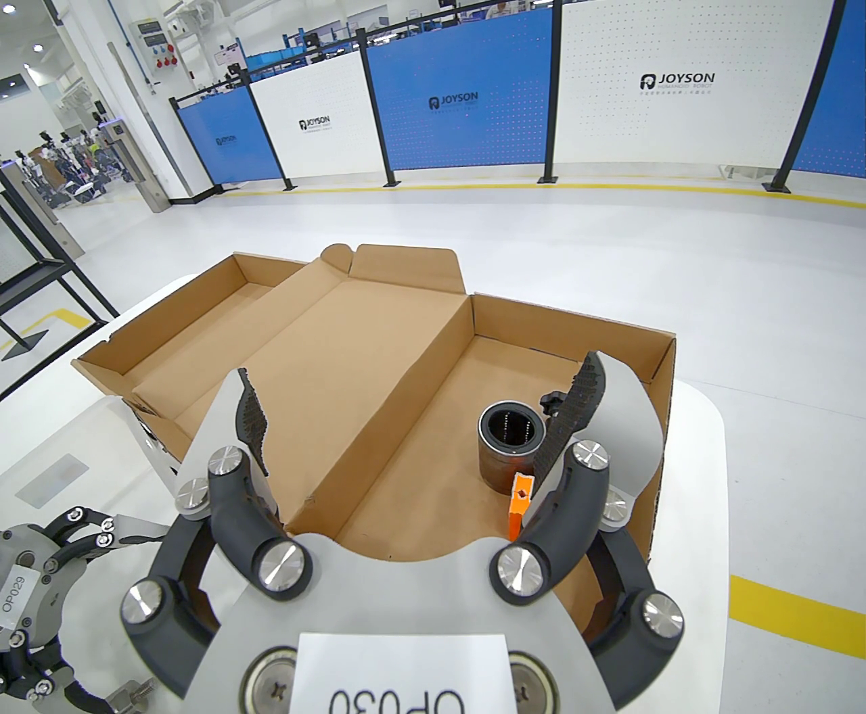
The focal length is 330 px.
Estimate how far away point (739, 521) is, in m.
0.720
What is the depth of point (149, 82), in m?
3.472
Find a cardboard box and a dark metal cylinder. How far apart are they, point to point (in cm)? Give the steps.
Cardboard box: at (371, 358), depth ~ 35.4 cm
Dark metal cylinder: at (509, 427), depth ~ 27.4 cm
Difference across the image ~ 13.9 cm
Depth difference = 35.4 - 27.4 = 8.0 cm
Distance = sqrt(difference across the image**2 + depth difference**2) = sqrt(13.9**2 + 8.0**2) = 16.0 cm
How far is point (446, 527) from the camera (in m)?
0.278
